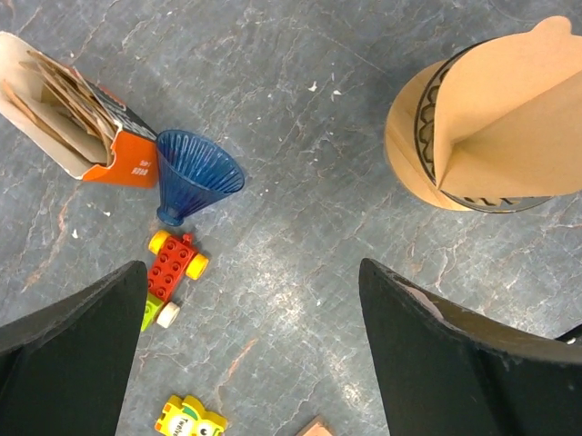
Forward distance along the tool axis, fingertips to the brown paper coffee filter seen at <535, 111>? Approx. 13.8 cm.
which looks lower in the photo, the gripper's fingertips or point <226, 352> In the photo, point <226, 352> appears lower than the gripper's fingertips.
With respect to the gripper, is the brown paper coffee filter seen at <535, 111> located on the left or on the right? The answer is right.
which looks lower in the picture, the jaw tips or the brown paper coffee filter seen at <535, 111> The jaw tips are lower in the picture.
